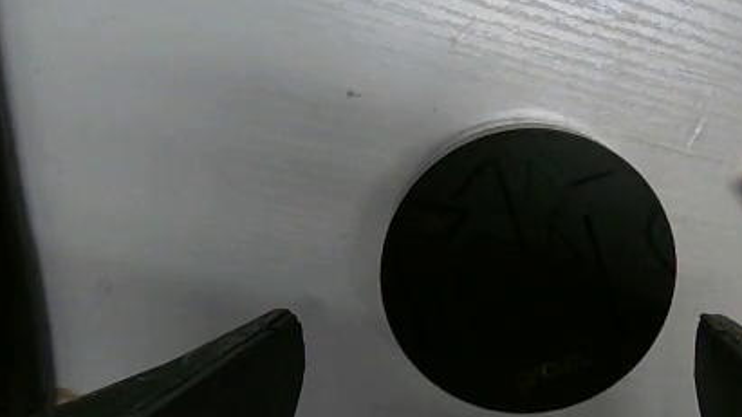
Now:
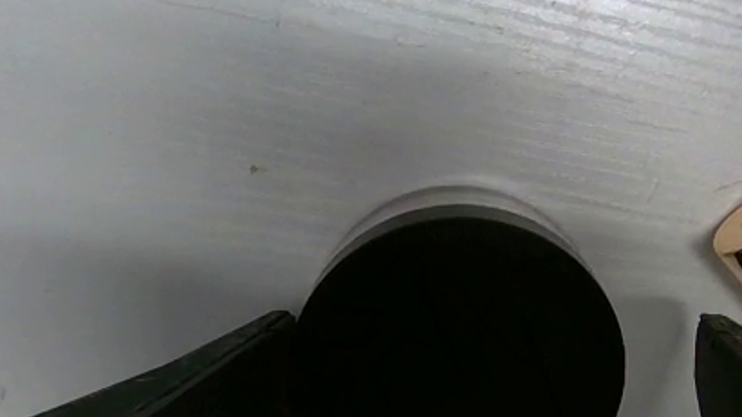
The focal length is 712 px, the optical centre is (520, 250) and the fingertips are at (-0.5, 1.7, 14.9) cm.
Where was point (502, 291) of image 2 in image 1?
[573, 197]
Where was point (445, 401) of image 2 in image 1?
[515, 297]
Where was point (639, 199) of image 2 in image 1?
[686, 141]
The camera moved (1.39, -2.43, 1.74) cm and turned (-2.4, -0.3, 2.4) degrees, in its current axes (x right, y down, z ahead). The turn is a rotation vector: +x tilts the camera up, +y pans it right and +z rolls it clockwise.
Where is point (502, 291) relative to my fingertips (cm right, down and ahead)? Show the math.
In image 1: (573, 197)
Lens distortion: small
Without the rotation = (573, 197) rotated by (2.4, 0.3, -2.4) degrees = (574, 165)
Disparity in y = 165 - 291 = -126 px
Pixels from centre = 165 - 250 = -85 px
Depth = (focal length * move down - pixels from centre * move ahead) / disparity = (712 * (-2.43) - (-85) * 1.74) / (-126) = (-1730.16 - (-147.9)) / (-126) = -1582.26 / (-126) = 12.6 cm
Right of the camera = (x - centre x) * depth / focal length = (502 - 520) * 12.6 / 712 = -0.3 cm
Down from the camera = (y - centre y) * depth / focal length = (291 - 250) * 12.6 / 712 = 0.7 cm
From the fingertips = (right, down, depth) - fingertips = (-0.3, 0.7, 12.6) - (-0.5, 1.7, 14.9) = (0.2, -1.0, -2.3) cm
Between the fingers? no
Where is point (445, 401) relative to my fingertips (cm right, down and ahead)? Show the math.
In image 1: (515, 297)
Lens distortion: small
Without the rotation = (515, 297) rotated by (2.4, 0.3, -2.4) degrees = (520, 267)
Disparity in y = 267 - 401 = -134 px
Pixels from centre = 267 - 250 = 17 px
Depth = (focal length * move down - pixels from centre * move ahead) / disparity = (712 * (-2.43) - 17 * 1.74) / (-134) = (-1730.16 - 29.58) / (-134) = -1759.74 / (-134) = 13.1 cm
Right of the camera = (x - centre x) * depth / focal length = (445 - 520) * 13.1 / 712 = -1.4 cm
Down from the camera = (y - centre y) * depth / focal length = (401 - 250) * 13.1 / 712 = 2.8 cm
From the fingertips = (right, down, depth) - fingertips = (-1.4, 2.8, 13.1) - (-0.5, 1.7, 14.9) = (-0.9, 1.1, -1.8) cm
Between the fingers? yes
